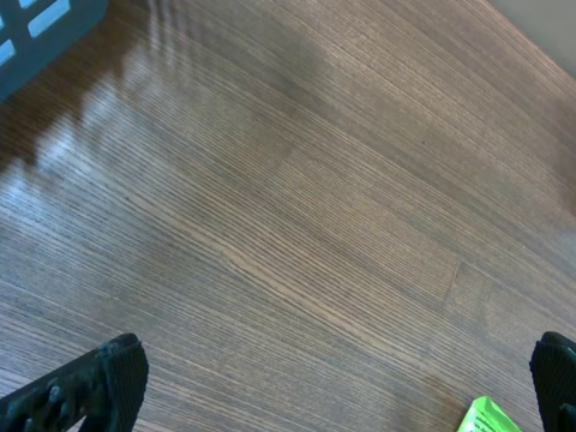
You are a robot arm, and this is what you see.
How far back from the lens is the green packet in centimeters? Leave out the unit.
27.2

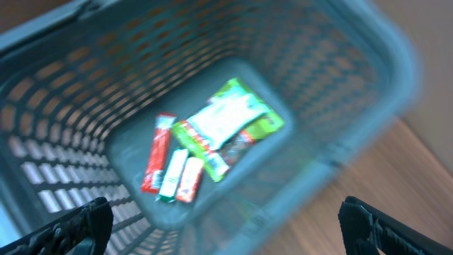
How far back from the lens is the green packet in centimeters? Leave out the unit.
43.3

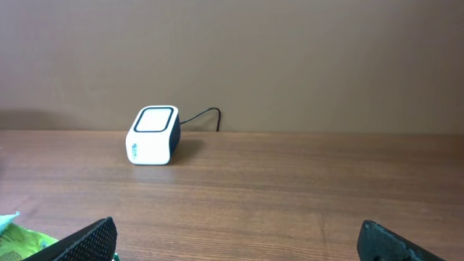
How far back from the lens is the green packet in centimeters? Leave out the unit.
30.9

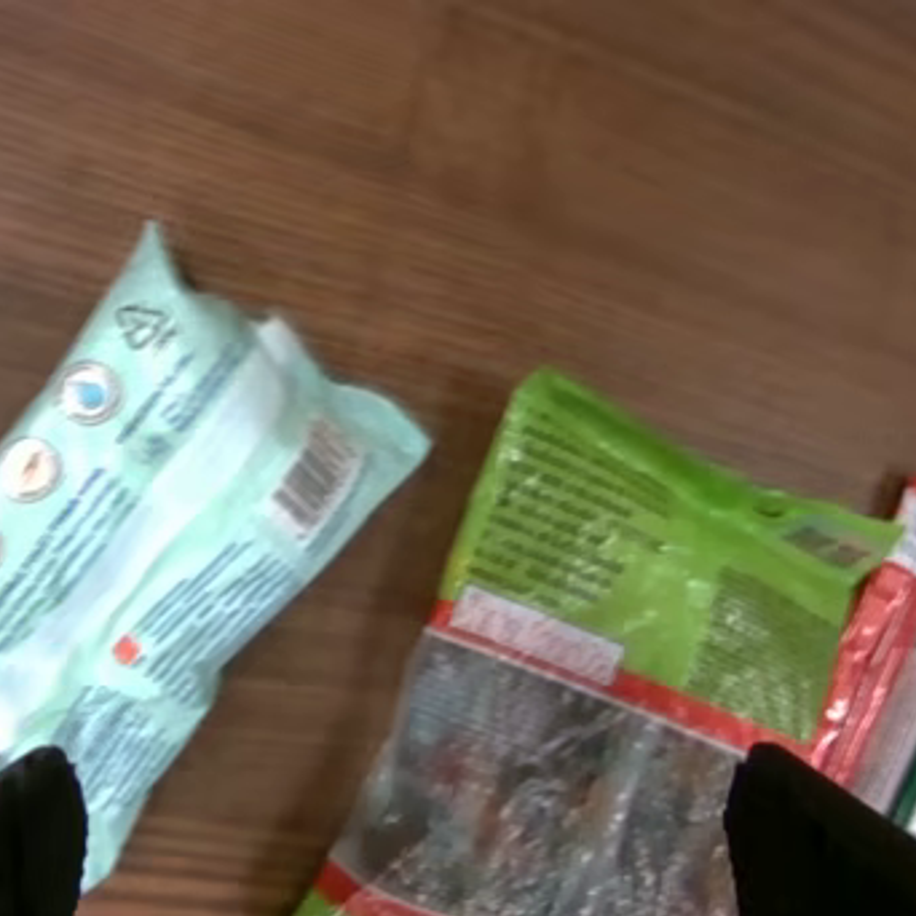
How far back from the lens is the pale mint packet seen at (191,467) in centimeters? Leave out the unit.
17.4

